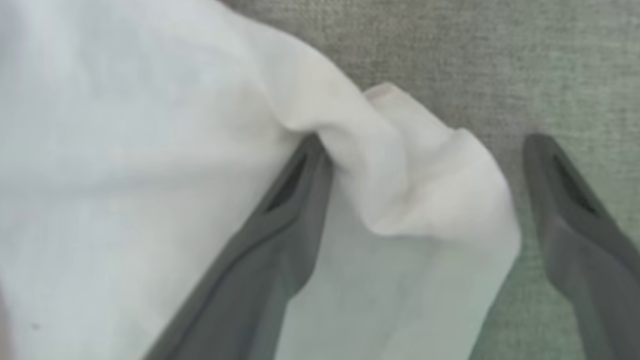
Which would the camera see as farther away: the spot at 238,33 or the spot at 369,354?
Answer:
The spot at 369,354
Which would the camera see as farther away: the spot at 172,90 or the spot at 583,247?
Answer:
The spot at 172,90
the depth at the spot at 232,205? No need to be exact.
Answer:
Around 100 millimetres
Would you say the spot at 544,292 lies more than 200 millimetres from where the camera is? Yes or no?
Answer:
No
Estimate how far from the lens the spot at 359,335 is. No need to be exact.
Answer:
Around 110 millimetres
